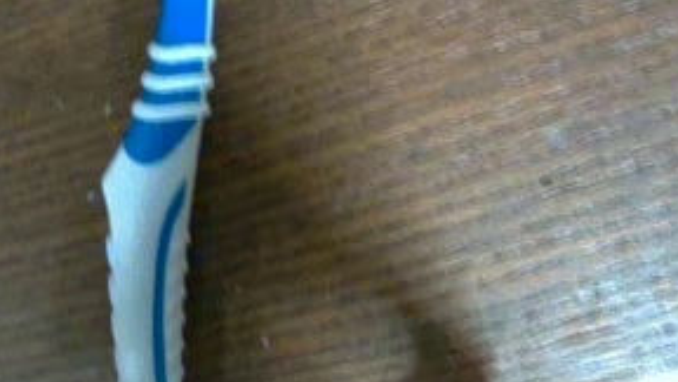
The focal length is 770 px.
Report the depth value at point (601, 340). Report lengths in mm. The depth is 109 millimeters.
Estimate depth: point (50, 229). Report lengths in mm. About 103 millimeters from the camera.
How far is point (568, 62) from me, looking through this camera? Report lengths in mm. Its depth is about 104 millimeters.
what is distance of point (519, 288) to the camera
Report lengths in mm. Around 108 millimeters.
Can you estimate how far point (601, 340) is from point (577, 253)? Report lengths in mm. Roughly 13 millimeters in a straight line.
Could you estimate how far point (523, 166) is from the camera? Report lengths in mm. Close to 105 millimeters.
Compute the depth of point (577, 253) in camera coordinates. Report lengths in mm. About 108 millimeters from the camera.
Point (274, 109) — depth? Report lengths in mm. Looks like 103 millimeters.
